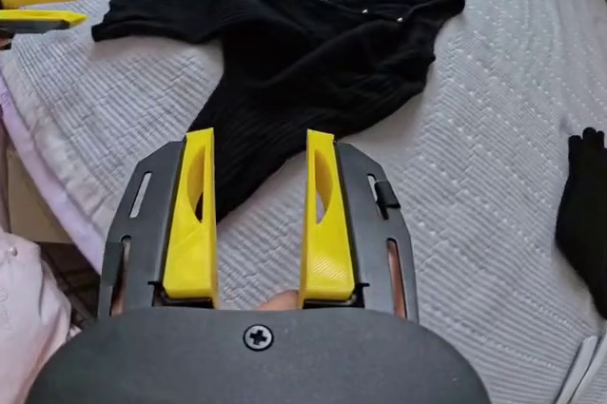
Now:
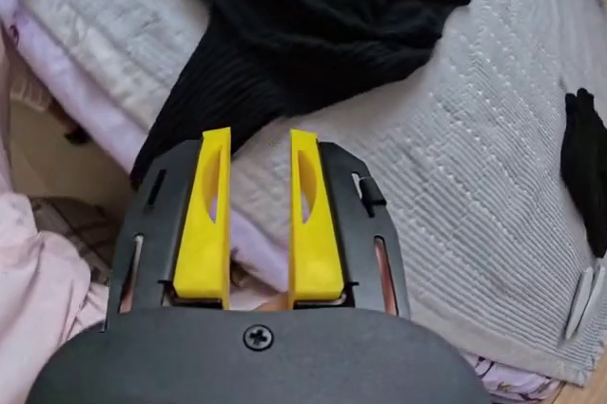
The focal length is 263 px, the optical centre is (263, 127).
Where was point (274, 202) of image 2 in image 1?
hidden
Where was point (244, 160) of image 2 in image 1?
hidden
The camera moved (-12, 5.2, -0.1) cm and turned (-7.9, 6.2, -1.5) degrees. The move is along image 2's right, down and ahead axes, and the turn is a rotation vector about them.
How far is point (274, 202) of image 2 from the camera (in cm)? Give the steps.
Same point in image 1: hidden, so can't triangulate
Depth by eye ~ 22.2 cm
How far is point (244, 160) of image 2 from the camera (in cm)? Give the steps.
Same point in image 1: hidden, so can't triangulate
Depth by eye ~ 22.9 cm
